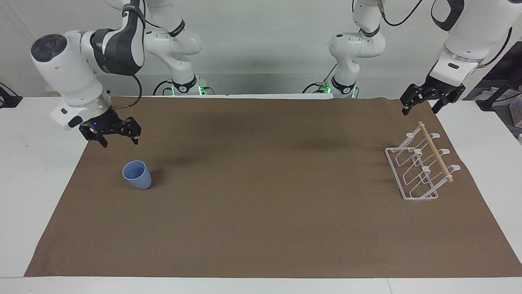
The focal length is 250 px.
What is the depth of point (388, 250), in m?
0.833
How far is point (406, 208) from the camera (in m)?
0.922
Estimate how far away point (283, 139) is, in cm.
110.1
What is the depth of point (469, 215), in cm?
91.7
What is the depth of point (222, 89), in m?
1.996
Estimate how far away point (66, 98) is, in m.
0.563
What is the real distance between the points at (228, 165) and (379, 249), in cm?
61.8
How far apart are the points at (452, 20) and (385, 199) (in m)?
0.618
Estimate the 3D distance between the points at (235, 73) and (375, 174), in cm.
126.7
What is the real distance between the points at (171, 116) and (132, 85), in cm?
100.9
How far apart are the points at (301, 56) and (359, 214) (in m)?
1.238
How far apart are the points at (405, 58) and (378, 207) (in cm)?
139.2
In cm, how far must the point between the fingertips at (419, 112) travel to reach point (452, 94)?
8.9
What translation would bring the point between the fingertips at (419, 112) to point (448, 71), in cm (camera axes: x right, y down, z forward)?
-5.6, -6.3, -19.2
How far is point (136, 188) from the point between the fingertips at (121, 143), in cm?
22.9
